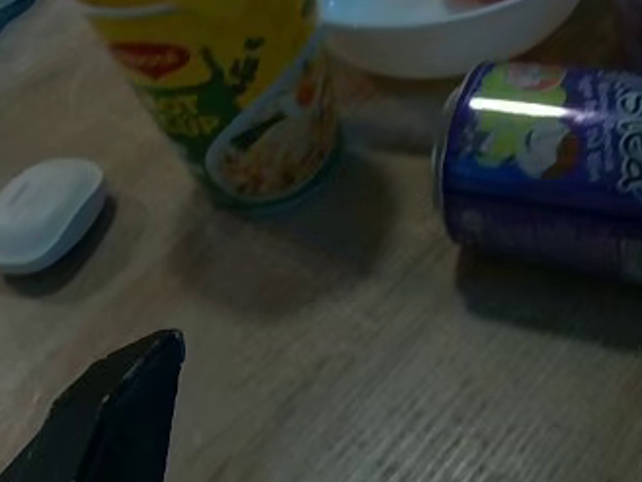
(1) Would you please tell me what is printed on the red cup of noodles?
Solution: The cup is mainly yellow and green, with a Maggi logo and a picture of noodles.
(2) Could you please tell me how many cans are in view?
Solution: Just one.
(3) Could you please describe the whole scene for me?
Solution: Several items sit on a dimly lit, wood-patterned surface. A yellow and green Maggi cup stands near the top, with part of a white bowl beside it, a purple-blue drink can lying on its side at the right and a small, rounded white object at the left. A dark gripper finger reaches in from the lower left corner.
(4) Where along the depth axis is the can near x=637, y=176, counting from the camera (inches)?
Solution: Roughly 8.9 inches.
(5) The surface at x=96, y=143 vs the surface at x=67, y=280, which is nearer the lens?
Solution: The surface at x=67, y=280 is closer to the camera.
